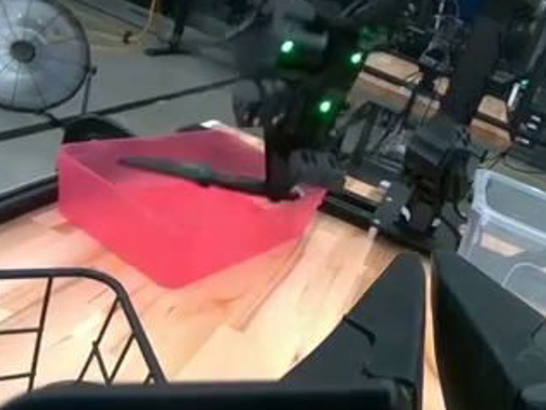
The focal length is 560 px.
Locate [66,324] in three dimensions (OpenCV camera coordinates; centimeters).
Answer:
(-15.7, 9.2, 47.4)

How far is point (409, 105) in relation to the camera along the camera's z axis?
1.980 meters

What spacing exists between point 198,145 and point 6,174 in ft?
6.109

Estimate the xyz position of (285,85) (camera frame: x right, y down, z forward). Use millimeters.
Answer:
(12, -113, 530)

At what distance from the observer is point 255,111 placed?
546 millimetres

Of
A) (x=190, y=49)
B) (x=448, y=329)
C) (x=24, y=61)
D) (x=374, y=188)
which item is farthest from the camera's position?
(x=190, y=49)

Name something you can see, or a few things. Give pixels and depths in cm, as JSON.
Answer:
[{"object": "black-handled knife", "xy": [193, 173], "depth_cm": 72.2}]

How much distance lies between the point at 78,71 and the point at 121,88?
0.844m

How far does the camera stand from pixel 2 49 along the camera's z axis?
2.694m

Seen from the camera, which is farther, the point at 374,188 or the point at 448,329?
the point at 374,188

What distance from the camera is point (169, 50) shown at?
4.891 metres

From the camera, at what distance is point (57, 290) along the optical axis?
51.1 cm

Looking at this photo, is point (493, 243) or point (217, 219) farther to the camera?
point (217, 219)

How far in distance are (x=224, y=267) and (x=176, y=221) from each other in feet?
0.337

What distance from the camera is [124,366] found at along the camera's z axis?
0.452 metres

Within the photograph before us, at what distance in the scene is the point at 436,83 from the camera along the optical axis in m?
2.066

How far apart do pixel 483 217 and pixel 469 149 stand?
0.193 m

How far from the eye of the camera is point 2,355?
1.423 ft
